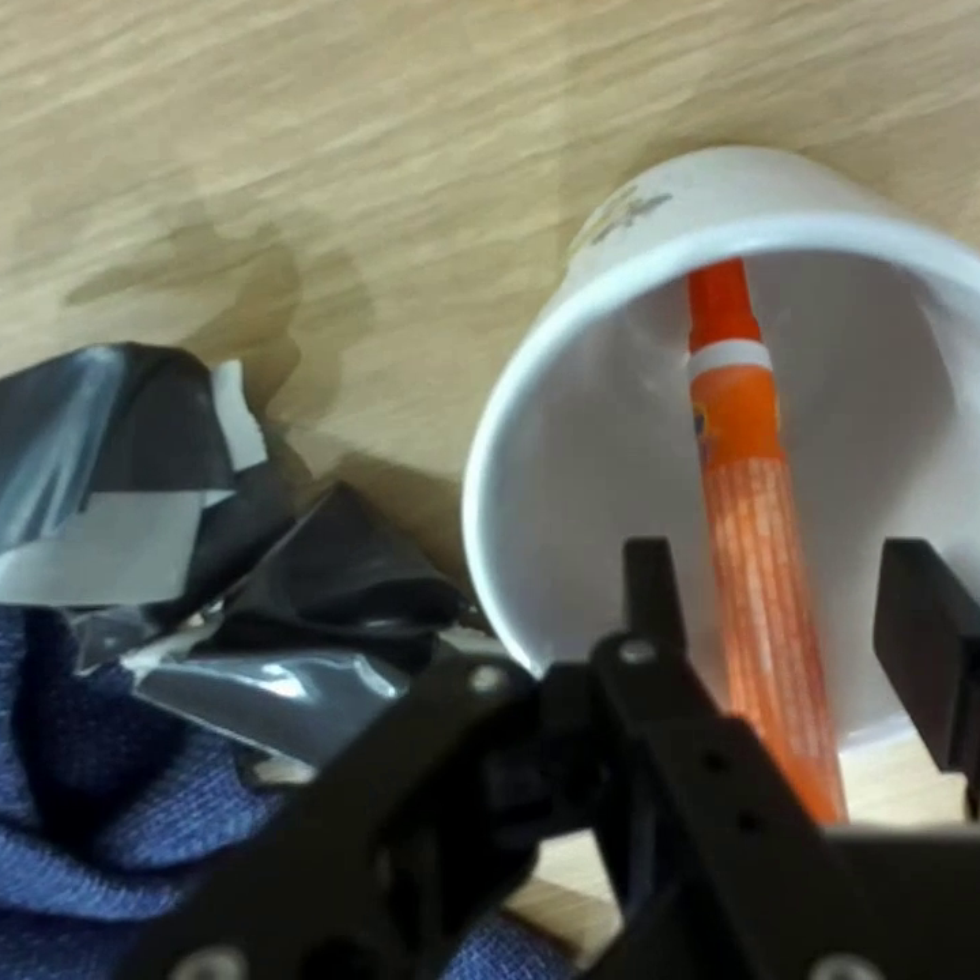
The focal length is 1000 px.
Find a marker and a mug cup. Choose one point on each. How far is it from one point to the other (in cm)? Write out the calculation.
Marker: at (758, 545), depth ≈ 16.6 cm
Mug cup: at (875, 451), depth ≈ 20.3 cm
Difference in the image plane ≈ 3.5 cm
Depth difference = 20.3 − 16.6 = 3.7 cm
Straight-line distance = √(difference in the image plane² + depth difference²) = √(3.5² + 3.7²) = 5.1 cm
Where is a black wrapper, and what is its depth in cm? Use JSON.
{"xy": [174, 532], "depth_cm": 19.5}
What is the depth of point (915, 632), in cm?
15.0
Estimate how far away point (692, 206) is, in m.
0.139
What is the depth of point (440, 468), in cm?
23.9
